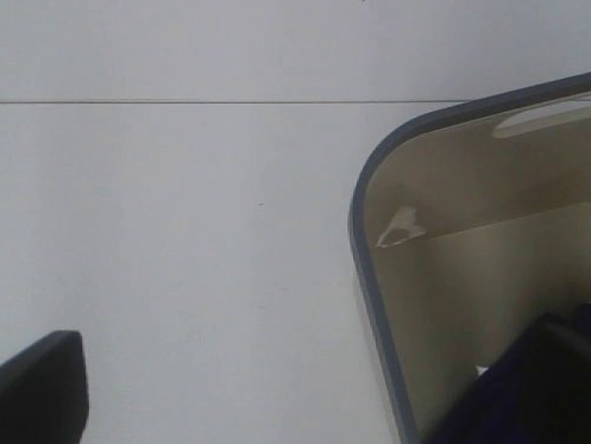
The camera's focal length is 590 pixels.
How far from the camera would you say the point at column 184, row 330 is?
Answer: 448 millimeters.
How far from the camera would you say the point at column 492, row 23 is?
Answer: 500 millimeters.
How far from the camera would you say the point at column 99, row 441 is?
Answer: 432 millimeters.
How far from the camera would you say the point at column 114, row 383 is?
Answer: 441 millimeters.
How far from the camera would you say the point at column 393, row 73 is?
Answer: 492 millimeters.
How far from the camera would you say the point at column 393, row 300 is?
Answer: 448 millimeters.
